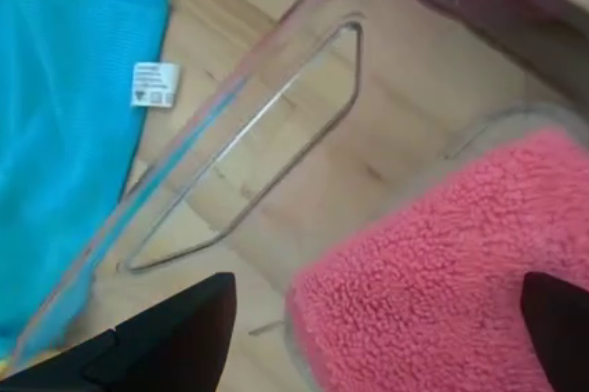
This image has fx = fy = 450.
How far left or right of the fingertips is the blue towel near 3,142? -> About 7.9 in to the left.
Is the folded pink towel near 486,308 sitting left or right of the fingertips? -> Right, I think.
Looking through the gripper camera, what's the vertical distance between the gripper's aim line and the blue towel near 3,142? -> Should be 0.2 in up.
